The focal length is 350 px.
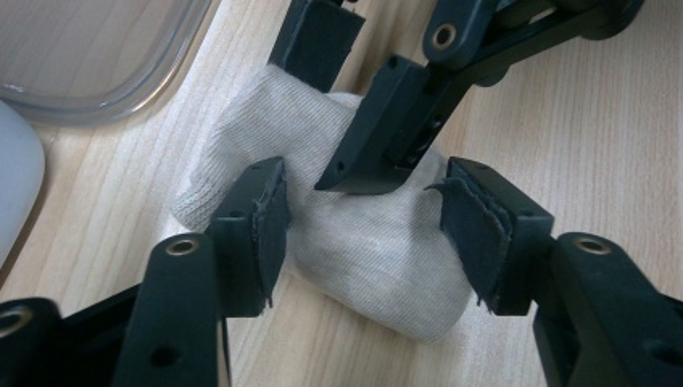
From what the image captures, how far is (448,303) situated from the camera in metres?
0.10

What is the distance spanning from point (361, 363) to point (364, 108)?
0.259 ft

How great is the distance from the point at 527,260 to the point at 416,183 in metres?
0.04

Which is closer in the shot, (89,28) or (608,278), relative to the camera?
(608,278)

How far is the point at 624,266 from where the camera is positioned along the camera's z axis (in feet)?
0.21

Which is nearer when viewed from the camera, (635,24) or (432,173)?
(432,173)

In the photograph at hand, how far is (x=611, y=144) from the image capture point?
0.13 meters

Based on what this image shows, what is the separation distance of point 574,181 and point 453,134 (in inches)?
1.85

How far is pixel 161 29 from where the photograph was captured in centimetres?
14.7

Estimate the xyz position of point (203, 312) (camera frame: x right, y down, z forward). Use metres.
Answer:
(-0.021, 0.018, 0.052)

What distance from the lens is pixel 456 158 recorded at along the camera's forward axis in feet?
0.33

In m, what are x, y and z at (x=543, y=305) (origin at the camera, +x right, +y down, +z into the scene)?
(0.042, 0.023, 0.073)

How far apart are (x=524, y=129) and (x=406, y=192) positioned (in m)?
0.07

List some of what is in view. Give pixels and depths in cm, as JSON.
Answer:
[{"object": "small off-white knitted cloth", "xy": [379, 266], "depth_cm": 10.4}]

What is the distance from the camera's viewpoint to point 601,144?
132mm

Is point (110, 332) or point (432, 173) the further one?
point (432, 173)

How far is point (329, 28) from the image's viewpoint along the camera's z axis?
10.9cm

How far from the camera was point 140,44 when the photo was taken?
14.5cm
